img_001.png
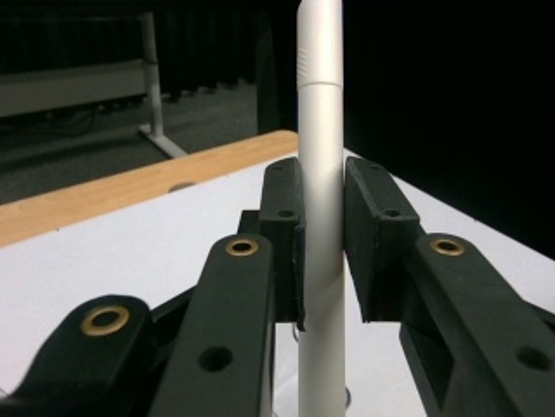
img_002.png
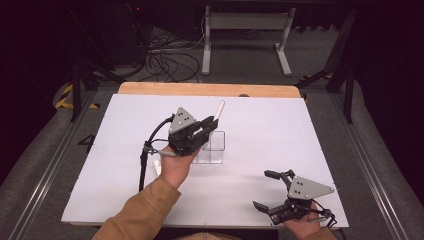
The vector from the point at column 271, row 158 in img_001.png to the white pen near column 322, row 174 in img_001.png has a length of 48.7 centimetres.
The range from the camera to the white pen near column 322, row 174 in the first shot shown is 9.4 centimetres.
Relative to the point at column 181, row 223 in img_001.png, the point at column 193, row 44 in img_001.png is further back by 190.6 centimetres.
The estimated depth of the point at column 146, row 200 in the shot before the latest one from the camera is 46.2 centimetres.
